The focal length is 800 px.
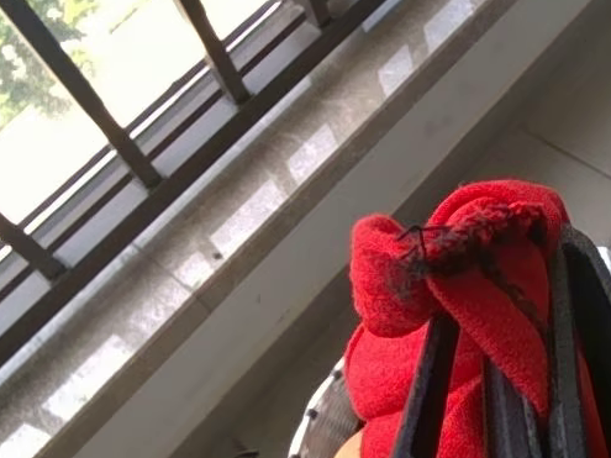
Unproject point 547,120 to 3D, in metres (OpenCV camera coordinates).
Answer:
(0.350, -0.158, 1.134)

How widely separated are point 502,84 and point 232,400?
53.4cm

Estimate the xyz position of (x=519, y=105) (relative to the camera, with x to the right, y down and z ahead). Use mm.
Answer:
(304, -176, 1120)

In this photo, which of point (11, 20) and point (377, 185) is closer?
point (11, 20)

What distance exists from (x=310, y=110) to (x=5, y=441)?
0.453 metres

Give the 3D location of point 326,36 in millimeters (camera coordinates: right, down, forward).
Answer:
(26, -210, 903)

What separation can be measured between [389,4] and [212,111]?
0.258m

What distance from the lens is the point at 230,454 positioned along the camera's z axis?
1010mm

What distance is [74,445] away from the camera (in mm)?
799

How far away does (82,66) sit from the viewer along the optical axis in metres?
0.767

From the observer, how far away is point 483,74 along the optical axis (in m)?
1.006

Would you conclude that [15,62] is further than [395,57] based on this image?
No

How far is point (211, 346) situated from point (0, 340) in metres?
0.198

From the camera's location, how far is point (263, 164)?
35.21 inches

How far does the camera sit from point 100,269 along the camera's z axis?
2.725 ft

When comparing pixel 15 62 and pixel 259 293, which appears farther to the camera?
pixel 259 293

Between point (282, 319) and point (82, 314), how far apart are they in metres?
0.225

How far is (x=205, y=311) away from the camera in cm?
83.9

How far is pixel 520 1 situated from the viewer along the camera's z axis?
97.5 cm

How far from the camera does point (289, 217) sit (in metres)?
0.870

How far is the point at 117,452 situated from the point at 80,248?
0.692 feet
